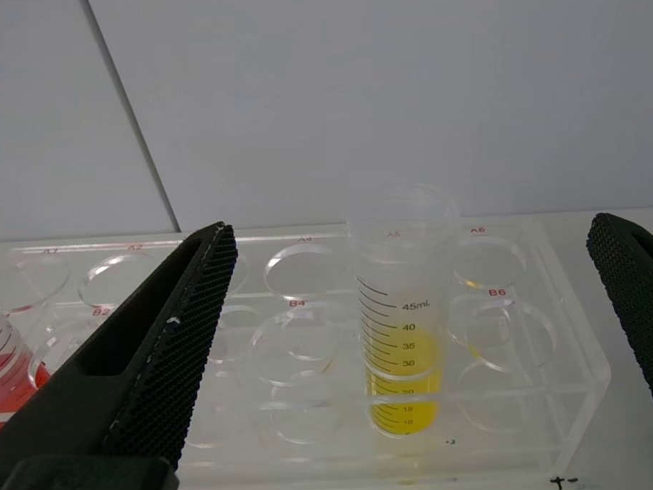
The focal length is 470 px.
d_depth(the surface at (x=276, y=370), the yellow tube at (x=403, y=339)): 3.4in.
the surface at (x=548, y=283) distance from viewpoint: 6.8in.
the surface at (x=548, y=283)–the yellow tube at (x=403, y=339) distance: 2.9in.
